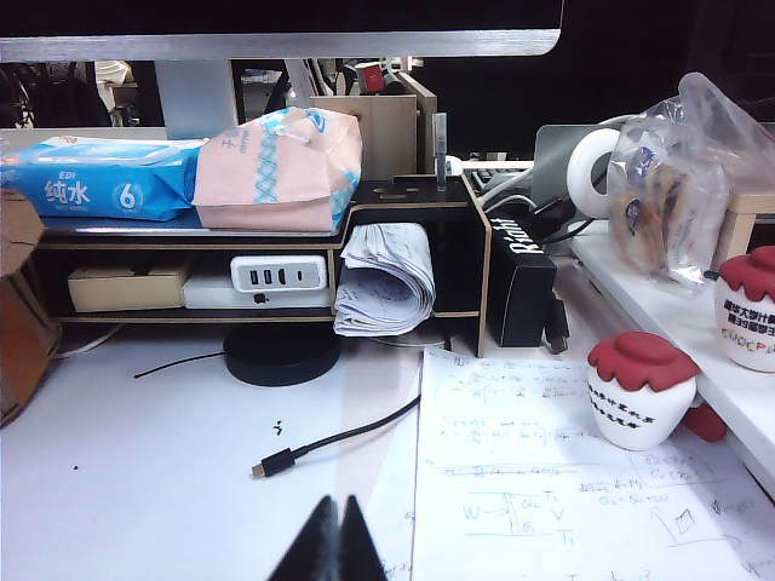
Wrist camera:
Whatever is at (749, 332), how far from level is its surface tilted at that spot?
79 deg
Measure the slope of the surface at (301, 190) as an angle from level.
44 deg
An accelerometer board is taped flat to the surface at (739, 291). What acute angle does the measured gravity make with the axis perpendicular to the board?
89 deg
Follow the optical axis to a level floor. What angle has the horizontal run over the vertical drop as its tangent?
65 deg
